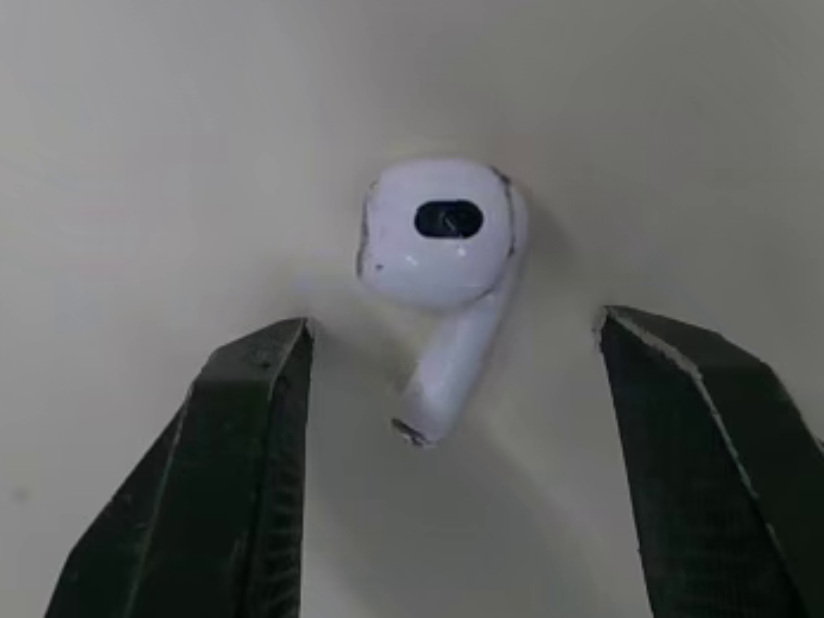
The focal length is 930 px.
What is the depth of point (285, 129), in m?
0.099
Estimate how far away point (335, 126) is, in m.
0.099
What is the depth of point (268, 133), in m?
0.099
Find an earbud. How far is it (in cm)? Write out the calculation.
Location: (446, 223)
Endpoints: (418, 443), (453, 159)
Size in pixels = √((453 − 418)² + (443 − 159)²) = 286 px
True size ≈ 3.1 cm
Distance = focal length × true size ÷ size in pixels = 930 × 3.1 ÷ 286 = 10.1 cm
